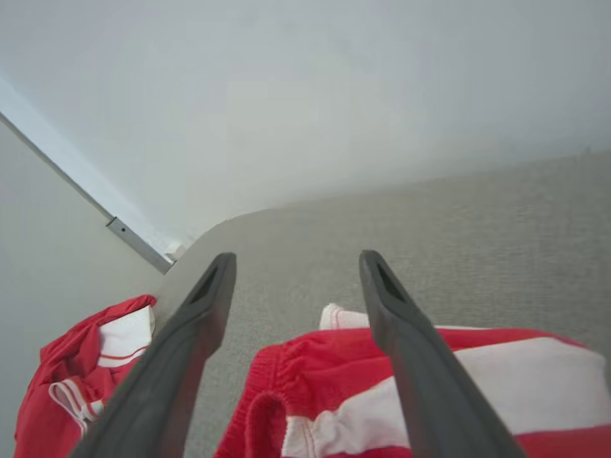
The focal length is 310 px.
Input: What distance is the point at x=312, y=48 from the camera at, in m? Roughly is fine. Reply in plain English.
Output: The depth of the point at x=312, y=48 is 0.43 m.
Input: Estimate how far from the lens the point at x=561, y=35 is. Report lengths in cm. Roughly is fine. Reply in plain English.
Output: The range from the camera to the point at x=561, y=35 is 30 cm.
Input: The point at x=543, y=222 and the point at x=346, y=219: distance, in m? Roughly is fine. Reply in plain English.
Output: The straight-line distance between the point at x=543, y=222 and the point at x=346, y=219 is 0.17 m.
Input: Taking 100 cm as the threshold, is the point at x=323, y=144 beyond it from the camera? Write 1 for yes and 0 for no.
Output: 0
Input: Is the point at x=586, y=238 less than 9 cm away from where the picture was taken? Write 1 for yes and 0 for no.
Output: 0
